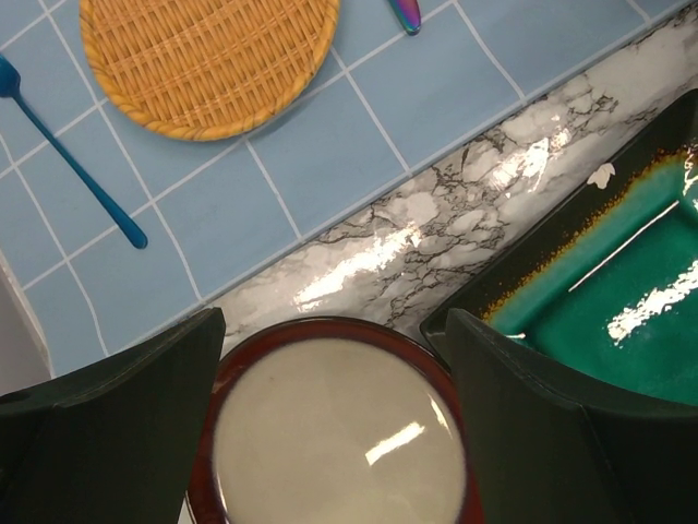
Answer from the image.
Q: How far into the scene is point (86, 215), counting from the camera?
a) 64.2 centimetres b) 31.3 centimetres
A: b
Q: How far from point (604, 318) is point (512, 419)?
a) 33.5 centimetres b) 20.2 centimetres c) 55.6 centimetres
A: b
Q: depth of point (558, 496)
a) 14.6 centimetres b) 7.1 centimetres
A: b
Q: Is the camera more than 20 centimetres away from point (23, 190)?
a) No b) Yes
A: b
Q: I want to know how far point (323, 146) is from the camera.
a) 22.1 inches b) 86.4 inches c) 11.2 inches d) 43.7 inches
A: c
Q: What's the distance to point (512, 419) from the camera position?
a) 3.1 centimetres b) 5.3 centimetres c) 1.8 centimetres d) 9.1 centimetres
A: d
